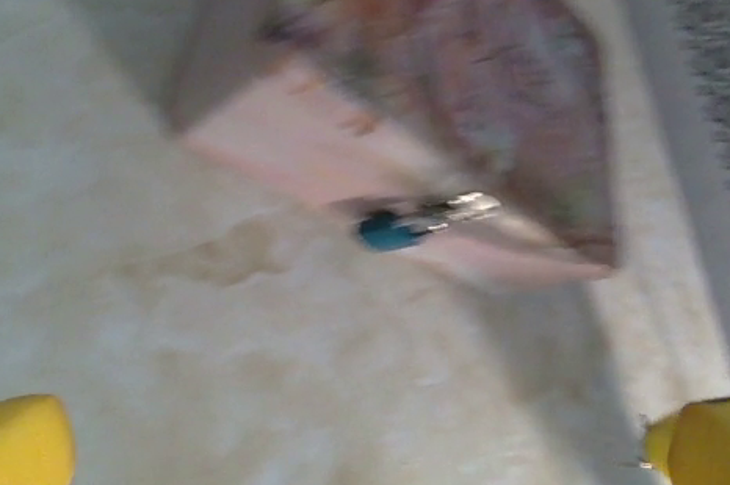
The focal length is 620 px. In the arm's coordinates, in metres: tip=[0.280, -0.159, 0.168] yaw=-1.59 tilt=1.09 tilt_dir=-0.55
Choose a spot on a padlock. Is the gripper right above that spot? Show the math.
Padlock: at (390, 230)
Where the gripper would land: (32, 450)
Offset right in the picture ≈ 0.132 m
Offset up in the picture ≈ 0.105 m
Picture right, in the arm's axes = (cos(yaw), sin(yaw)) = (cos(-1.59), sin(-1.59)) = (-0.019, -1.000)
Picture up, in the arm's axes = (-sin(yaw), cos(yaw)) = (1.000, -0.019)
Move = offset right · picture right + offset up · picture up = 0.132 · (-0.019, -1.000) + 0.105 · (1.000, -0.019) = (0.102, -0.134) m
Goal = tip + move = (0.280, -0.159) + (0.102, -0.134) = (0.382, -0.293) m
Length of the move = √(0.102² + (-0.134)²) = 0.168 m
Lined up (within 0.02 m)? 0.168 ≥ 0.02, so no
